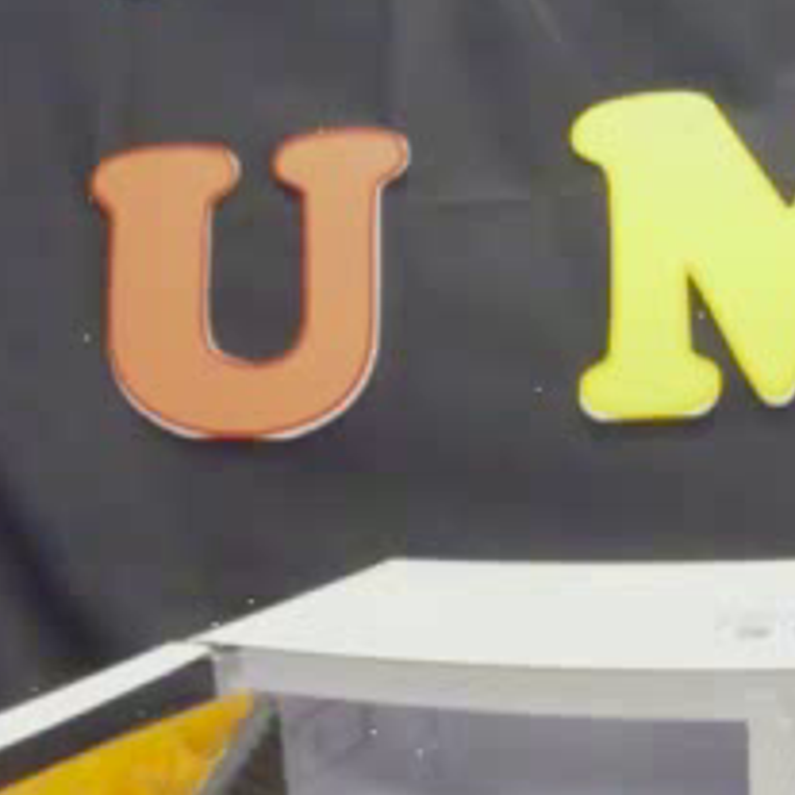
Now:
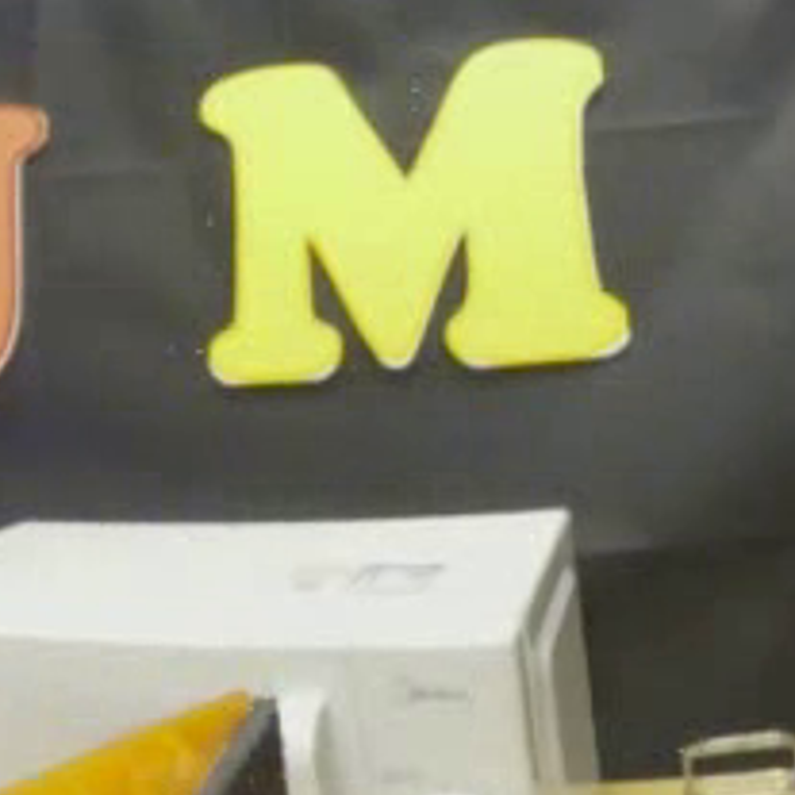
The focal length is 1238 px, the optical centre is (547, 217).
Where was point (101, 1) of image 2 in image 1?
[463, 25]
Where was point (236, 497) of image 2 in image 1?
[609, 535]
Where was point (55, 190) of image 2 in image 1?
[417, 217]
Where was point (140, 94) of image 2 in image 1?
[507, 119]
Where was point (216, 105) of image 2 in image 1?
[588, 132]
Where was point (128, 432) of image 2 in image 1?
[493, 466]
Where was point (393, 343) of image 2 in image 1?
[775, 378]
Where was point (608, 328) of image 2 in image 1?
out of view
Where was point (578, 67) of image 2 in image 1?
out of view
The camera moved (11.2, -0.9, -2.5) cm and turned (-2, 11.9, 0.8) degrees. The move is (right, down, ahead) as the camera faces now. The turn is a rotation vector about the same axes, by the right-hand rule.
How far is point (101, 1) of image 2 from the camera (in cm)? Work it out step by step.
In image 1: (463, 25)
Lens distortion: too large to triangulate
Depth ≈ 106.7 cm
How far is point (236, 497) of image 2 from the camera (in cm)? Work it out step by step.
In image 1: (609, 535)
Lens distortion: too large to triangulate
Depth ≈ 99.3 cm
